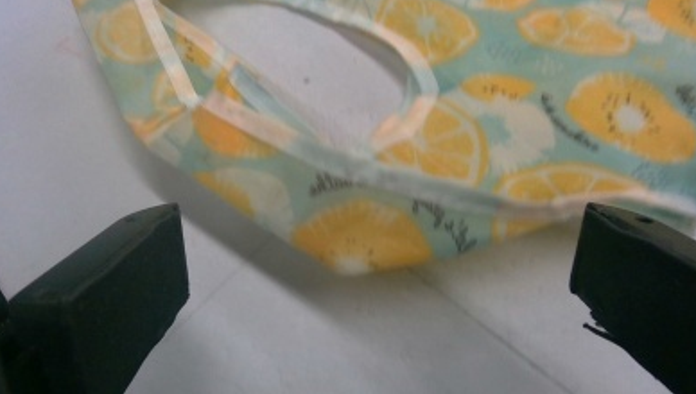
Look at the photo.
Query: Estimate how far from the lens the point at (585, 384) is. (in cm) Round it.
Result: Around 12 cm.
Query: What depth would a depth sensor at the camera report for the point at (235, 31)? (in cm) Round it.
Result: The depth is 22 cm.
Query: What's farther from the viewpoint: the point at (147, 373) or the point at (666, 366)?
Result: That's the point at (147, 373).
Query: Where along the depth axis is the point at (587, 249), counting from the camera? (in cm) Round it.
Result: It's 8 cm away.
